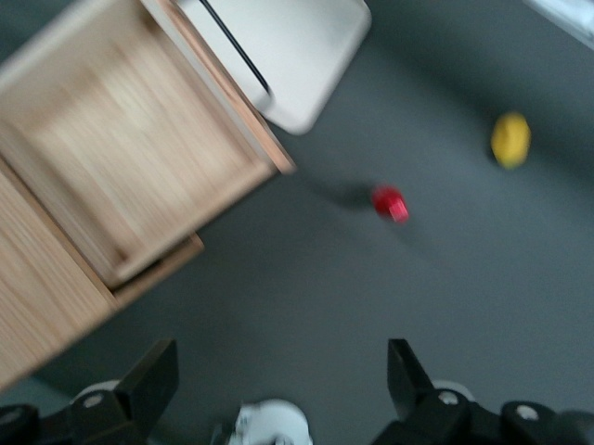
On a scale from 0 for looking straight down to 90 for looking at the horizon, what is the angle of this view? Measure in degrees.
12
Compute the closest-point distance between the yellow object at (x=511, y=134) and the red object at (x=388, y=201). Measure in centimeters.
18.1
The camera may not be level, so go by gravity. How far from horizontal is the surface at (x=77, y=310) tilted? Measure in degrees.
7
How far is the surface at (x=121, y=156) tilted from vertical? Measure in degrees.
86
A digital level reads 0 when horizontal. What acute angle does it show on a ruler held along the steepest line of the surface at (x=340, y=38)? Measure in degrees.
0
